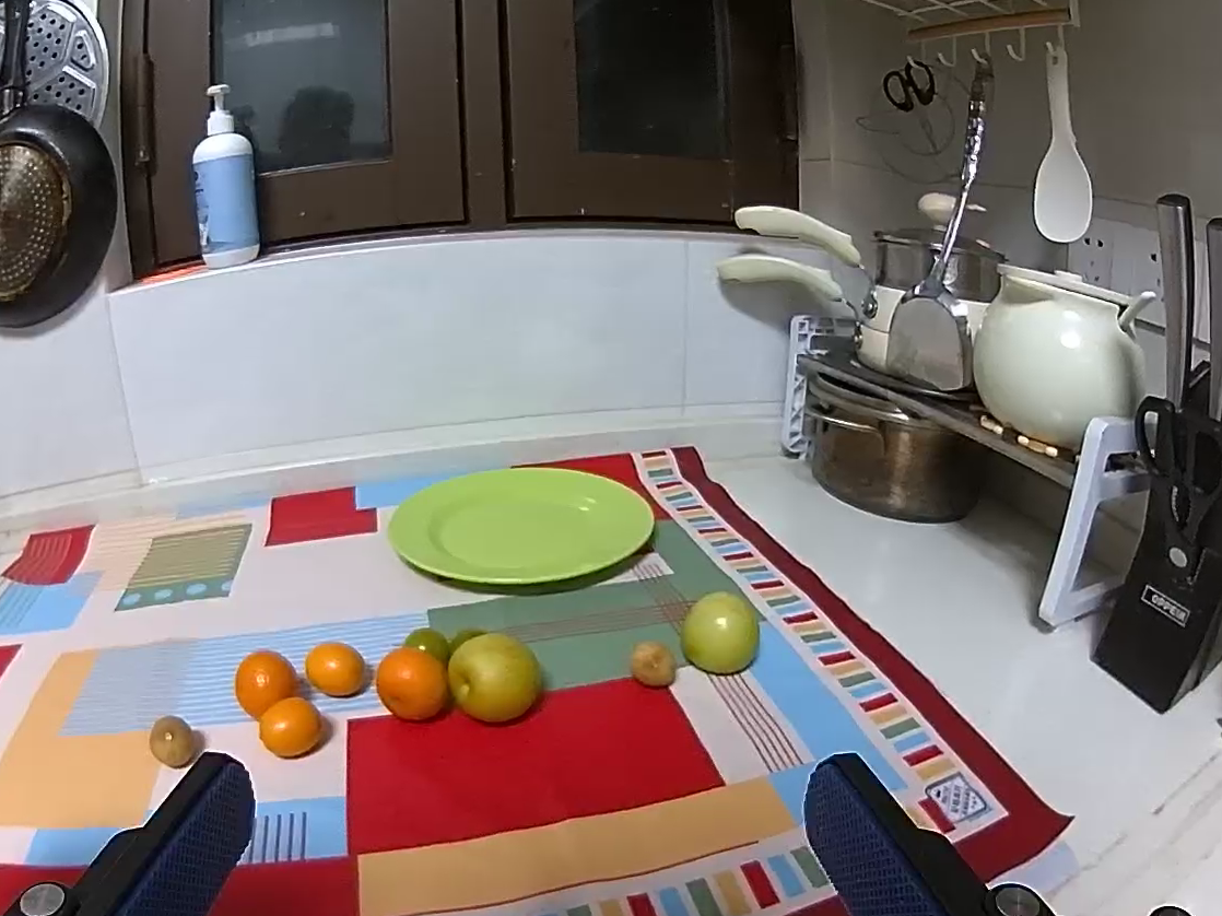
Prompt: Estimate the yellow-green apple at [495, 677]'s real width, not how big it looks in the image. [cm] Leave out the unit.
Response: 5.1

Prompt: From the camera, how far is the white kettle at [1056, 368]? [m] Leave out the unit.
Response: 0.362

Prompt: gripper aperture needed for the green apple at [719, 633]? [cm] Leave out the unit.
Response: 4.8

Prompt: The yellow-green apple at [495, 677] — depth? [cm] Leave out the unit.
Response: 34.7

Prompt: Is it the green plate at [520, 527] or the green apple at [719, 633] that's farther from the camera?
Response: green plate

